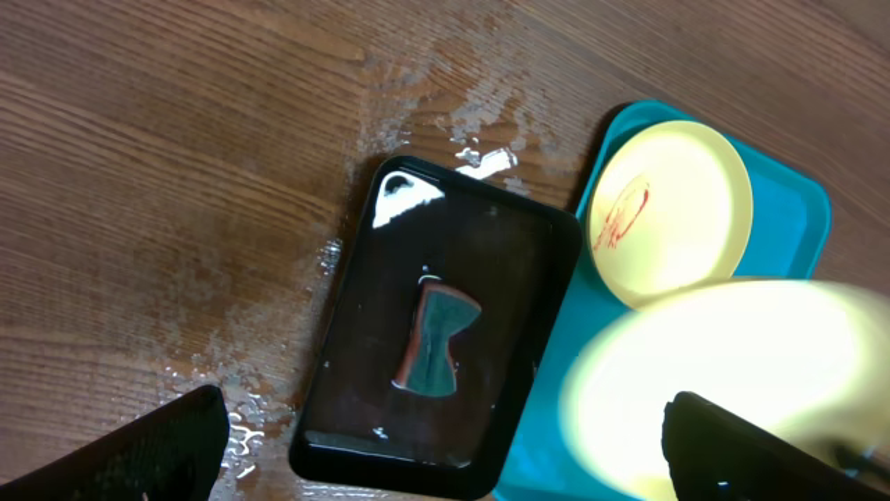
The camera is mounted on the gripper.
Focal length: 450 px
- Lateral offset direction of the black tray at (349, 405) relative to the TCP: left or right?
- left
- tool tip to the small teal-and-red sponge, distance please
Use inches.
- 12.4 inches
- Is the black tray beyond where the jaws end up after a 6.9 inches advance along their pointing direction?
- yes
